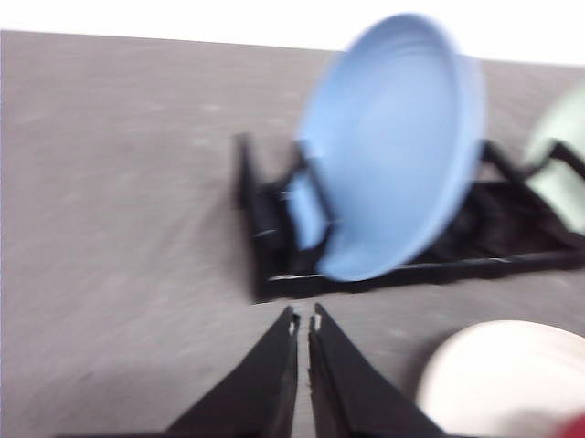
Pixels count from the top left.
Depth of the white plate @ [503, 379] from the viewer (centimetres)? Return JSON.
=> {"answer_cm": 30.2}
